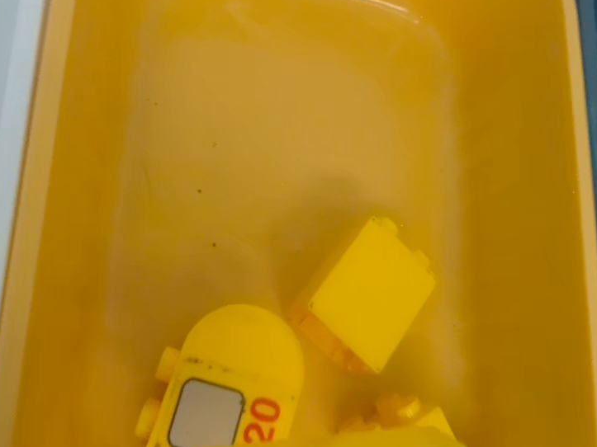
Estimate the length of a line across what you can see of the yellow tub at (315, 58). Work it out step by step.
Physical size ≈ 16.5 cm
Opposite edges: (12, 250), (593, 204)
Size in the image = √((593 - 12)² + (250 - 204)²) = 583 px
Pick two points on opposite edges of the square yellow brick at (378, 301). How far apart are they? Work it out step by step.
Physical size ≈ 3.3 cm
Opposite edges: (329, 266), (411, 324)
Size in the image = √((411 - 329)² + (324 - 266)²) = 100 px
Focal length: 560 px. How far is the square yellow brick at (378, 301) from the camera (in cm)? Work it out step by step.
Distance from the camera = focal length × physical size / size in the image = 560 × 3.3 / 100 = 18.5 cm
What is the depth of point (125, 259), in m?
0.19
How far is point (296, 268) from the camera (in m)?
0.21
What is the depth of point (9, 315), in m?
0.13
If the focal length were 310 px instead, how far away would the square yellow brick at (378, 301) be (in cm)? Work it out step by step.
Distance from the camera = focal length × physical size / size in the image = 310 × 3.3 / 100 = 10.2 cm
